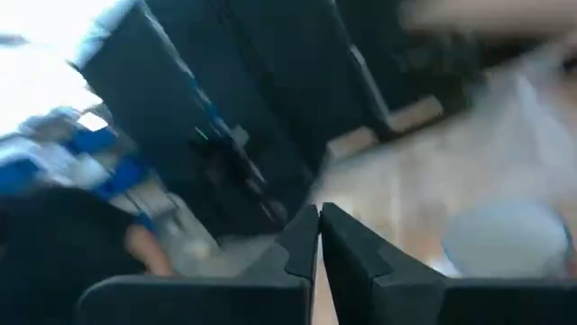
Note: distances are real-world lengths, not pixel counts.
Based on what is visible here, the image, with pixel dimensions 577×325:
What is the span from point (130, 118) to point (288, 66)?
0.752m

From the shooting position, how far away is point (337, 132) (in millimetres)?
766

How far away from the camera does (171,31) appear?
0.848 metres

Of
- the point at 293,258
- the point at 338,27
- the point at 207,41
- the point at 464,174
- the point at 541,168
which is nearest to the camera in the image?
the point at 293,258

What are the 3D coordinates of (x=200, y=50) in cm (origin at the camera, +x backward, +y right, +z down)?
(-83.5, -25.6, -32.7)

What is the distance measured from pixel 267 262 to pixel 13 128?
253.4cm

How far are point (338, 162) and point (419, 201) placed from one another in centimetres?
31.3

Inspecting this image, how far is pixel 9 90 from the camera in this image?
190.6 cm

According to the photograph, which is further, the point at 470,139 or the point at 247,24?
the point at 247,24

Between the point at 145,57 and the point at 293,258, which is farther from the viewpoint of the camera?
the point at 145,57

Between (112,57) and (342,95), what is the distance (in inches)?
32.80

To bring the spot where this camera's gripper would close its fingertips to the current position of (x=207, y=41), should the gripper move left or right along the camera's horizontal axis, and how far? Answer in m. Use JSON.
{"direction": "left", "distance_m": 0.239}

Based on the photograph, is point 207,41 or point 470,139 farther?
point 207,41

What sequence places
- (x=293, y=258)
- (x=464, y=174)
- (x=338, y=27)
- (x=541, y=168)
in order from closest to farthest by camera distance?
(x=293, y=258) < (x=541, y=168) < (x=464, y=174) < (x=338, y=27)

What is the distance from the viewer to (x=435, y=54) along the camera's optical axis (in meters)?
0.523

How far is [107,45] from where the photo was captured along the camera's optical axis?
99.1 centimetres

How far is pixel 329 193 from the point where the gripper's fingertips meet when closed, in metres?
0.537

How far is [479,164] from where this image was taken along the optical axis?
45.2cm

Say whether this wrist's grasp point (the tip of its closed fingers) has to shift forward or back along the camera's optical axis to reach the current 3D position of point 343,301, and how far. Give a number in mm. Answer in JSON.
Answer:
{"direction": "back", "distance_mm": 33}

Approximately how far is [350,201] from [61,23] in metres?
2.205

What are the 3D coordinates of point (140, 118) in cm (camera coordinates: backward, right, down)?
(-111.6, -57.4, -17.4)

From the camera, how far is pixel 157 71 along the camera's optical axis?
95.4 cm

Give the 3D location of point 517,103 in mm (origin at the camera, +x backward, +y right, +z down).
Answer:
(-529, 416, -111)

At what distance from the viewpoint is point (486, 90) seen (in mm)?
620

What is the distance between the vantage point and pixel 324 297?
404 mm

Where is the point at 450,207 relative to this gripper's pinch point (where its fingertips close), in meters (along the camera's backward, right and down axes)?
(-0.303, 0.218, 0.043)

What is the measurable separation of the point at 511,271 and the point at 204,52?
2.765 ft
